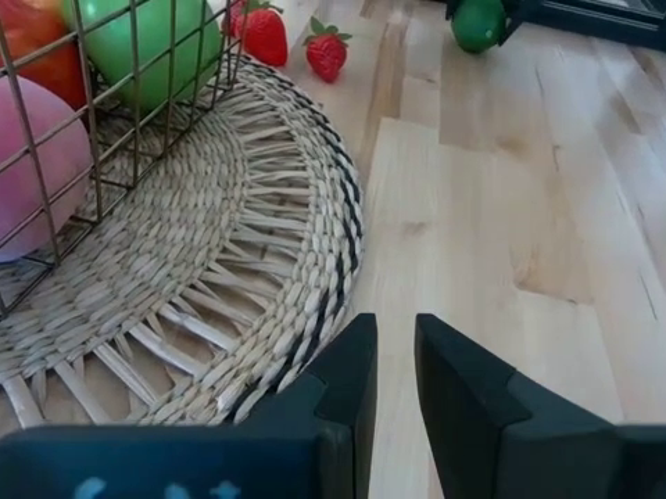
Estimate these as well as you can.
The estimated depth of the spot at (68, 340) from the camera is 0.18 m.
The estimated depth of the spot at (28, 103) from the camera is 0.17 m.
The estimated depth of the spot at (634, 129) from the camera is 0.37 m.
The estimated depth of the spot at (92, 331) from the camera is 0.18 m.
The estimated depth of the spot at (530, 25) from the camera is 0.51 m.
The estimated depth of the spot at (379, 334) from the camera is 0.20 m.
